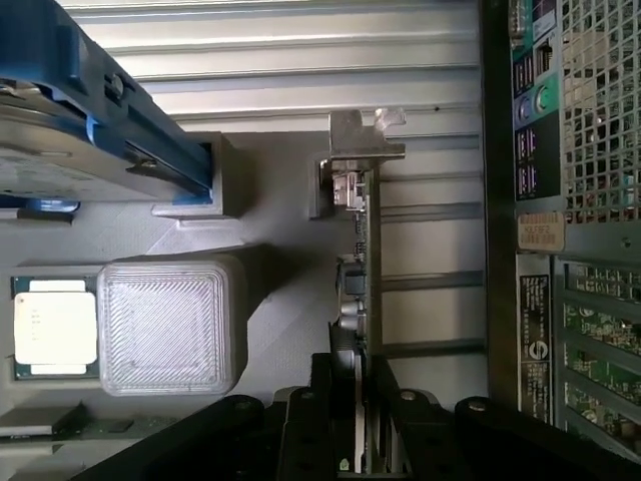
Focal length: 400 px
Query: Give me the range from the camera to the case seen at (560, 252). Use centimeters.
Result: ~17.4 centimeters
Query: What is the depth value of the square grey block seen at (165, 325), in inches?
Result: ~3.1 inches
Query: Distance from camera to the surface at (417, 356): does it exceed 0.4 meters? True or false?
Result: false
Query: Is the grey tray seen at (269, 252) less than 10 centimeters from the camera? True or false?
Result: false
